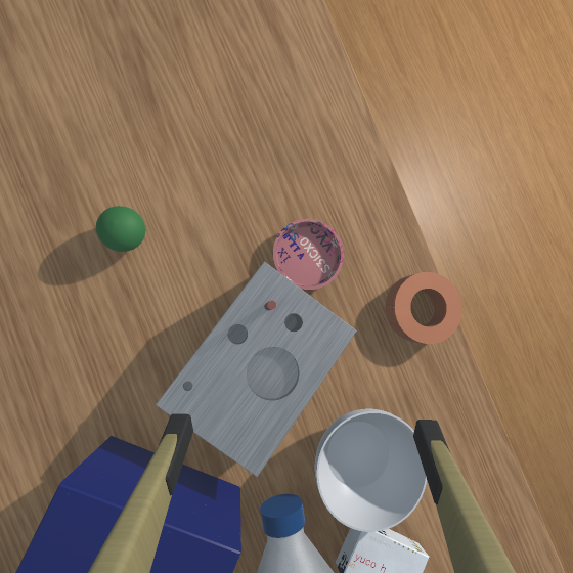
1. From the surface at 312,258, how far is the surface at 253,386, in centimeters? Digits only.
11.8
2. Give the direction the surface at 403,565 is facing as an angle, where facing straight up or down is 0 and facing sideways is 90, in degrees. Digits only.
0
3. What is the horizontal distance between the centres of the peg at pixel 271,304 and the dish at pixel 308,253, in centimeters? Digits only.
5.8
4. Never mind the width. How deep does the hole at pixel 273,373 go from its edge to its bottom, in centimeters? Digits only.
0.6
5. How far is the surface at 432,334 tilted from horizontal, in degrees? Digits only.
0
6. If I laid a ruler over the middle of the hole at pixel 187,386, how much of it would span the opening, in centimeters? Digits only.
0.6
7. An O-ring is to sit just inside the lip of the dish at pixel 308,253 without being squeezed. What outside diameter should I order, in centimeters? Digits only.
5.4
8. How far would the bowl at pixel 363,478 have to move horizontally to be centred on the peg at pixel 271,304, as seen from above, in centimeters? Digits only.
14.2
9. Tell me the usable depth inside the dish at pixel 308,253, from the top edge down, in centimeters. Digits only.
0.9
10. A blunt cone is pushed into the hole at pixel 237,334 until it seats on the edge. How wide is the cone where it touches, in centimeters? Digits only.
1.3
